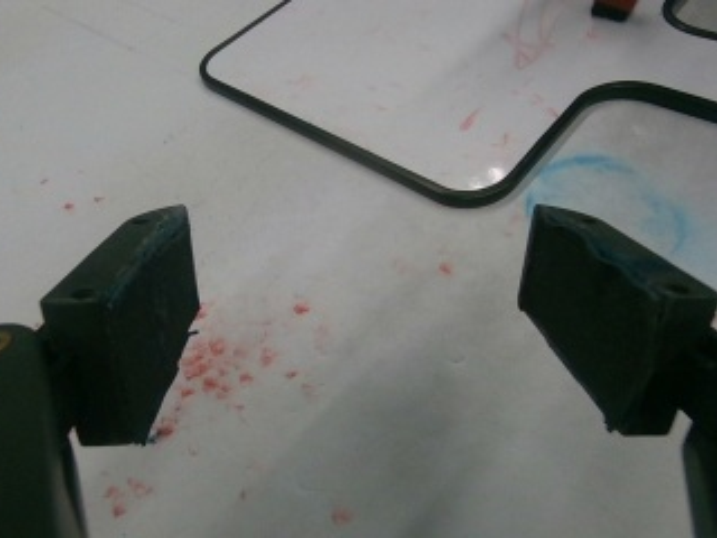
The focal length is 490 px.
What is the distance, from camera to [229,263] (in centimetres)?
16.1

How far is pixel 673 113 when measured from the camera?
0.176m

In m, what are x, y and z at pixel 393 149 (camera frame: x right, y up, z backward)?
(0.012, 0.044, -0.178)

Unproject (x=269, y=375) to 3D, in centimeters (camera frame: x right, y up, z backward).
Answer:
(-2.5, -3.0, -13.7)

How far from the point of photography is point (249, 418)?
0.130 metres

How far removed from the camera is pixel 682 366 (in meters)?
0.066

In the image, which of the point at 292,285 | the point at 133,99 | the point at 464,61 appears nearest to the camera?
the point at 292,285

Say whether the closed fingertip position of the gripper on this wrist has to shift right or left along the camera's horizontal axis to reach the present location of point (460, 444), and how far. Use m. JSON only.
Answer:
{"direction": "right", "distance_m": 0.026}

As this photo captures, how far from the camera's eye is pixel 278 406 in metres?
0.131

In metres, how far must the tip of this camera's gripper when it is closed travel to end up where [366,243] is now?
0.052

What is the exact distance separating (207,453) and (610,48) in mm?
205

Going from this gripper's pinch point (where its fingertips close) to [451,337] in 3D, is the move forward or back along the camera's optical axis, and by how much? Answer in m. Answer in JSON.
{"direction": "forward", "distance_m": 0.030}

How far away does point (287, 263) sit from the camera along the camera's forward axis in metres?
0.158

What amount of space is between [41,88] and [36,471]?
0.256 metres

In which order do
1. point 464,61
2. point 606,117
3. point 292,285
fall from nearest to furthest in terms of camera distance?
point 292,285
point 606,117
point 464,61

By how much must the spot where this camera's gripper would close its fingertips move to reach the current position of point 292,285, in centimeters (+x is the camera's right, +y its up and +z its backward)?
(-2.0, -1.0, -4.5)

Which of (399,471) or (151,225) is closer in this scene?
(151,225)

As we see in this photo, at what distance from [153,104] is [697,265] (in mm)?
219

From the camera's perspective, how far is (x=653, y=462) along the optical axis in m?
0.114

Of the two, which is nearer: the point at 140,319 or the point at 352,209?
the point at 140,319

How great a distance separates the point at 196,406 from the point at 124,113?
153mm

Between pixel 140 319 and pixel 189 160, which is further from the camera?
pixel 189 160

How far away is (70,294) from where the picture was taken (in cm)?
7.4

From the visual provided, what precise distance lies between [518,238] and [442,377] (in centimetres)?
5.2

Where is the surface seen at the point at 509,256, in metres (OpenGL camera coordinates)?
(0.046, 0.004, -0.150)

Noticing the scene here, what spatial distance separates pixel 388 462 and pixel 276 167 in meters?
0.115

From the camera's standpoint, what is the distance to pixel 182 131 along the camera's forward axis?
8.08 inches
